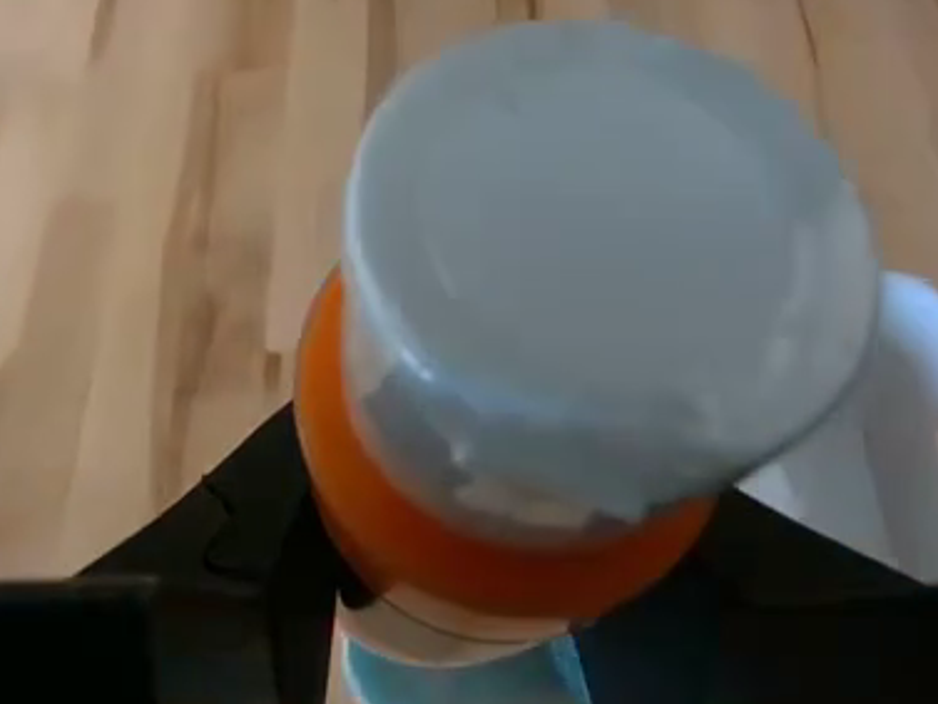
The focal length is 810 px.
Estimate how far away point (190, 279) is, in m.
0.406
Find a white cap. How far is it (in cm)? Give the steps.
Position in the image: (613, 277)
Edges: (347, 281), (877, 281)
Apparent span = 877 - 347 = 530 px
Real span ≈ 3.4 cm
Depth = focal length × real span / apparent span = 810 × 3.4 / 530 = 5.2 cm
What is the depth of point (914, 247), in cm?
34.2
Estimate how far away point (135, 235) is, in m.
0.425
